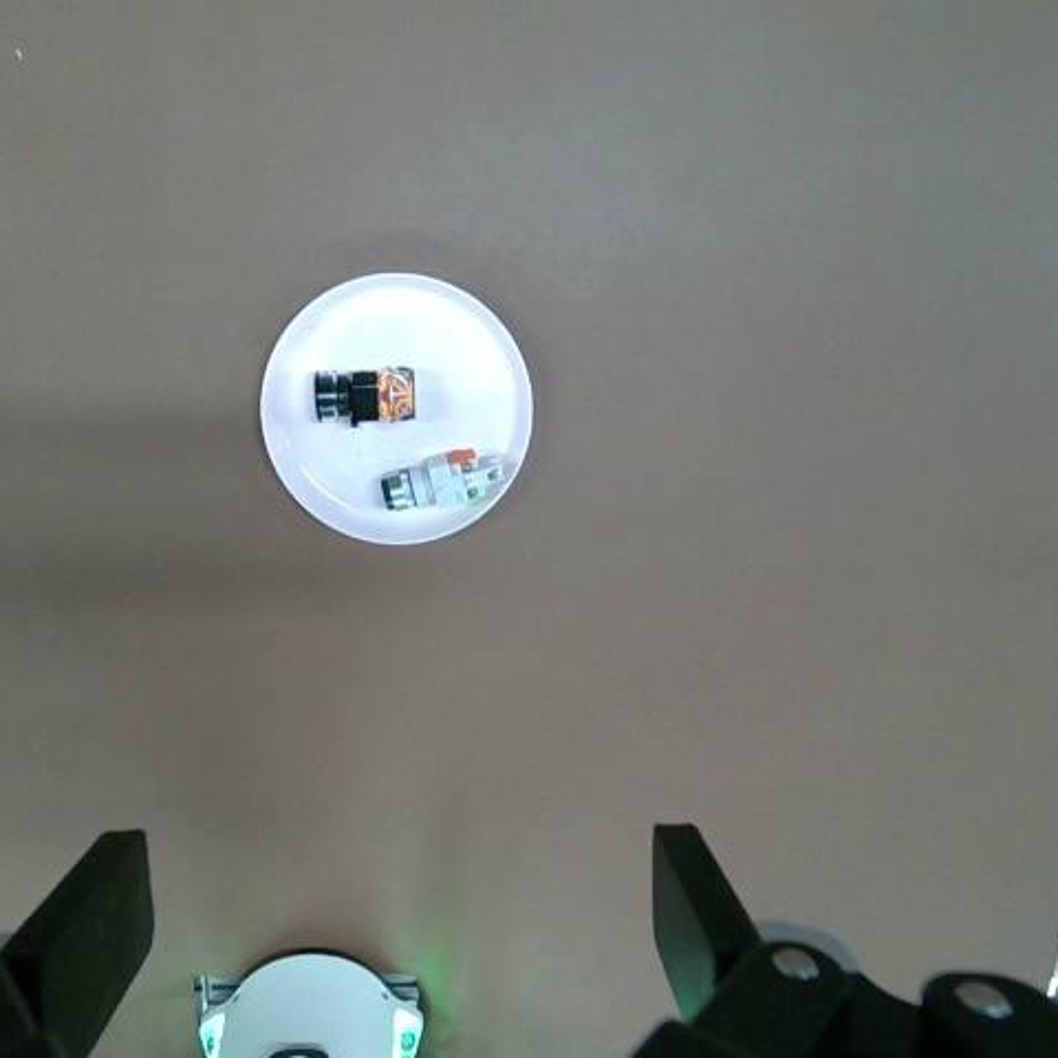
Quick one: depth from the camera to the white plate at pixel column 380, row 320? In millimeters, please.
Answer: Looks like 573 mm.
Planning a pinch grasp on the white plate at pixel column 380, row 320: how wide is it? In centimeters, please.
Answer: My estimate is 18.5 cm.
